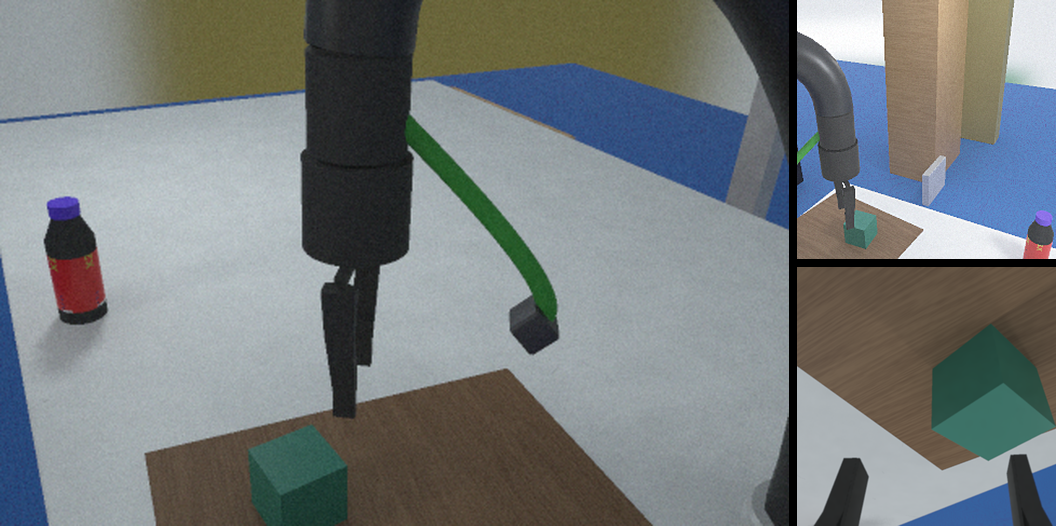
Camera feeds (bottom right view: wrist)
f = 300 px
Prompt: From the camera, how far is the block near (988, 396)? [meters]
Response: Approximately 0.161 m

Prompt: Quick one: is the block near (988, 396) leftward of the tool tip?
Response: No

